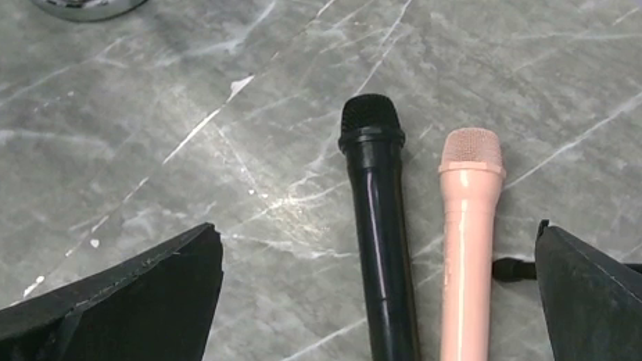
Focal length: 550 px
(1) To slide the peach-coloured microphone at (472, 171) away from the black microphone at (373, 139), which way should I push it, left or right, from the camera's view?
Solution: Right.
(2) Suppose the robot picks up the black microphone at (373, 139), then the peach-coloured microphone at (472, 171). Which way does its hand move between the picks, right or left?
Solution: Right.
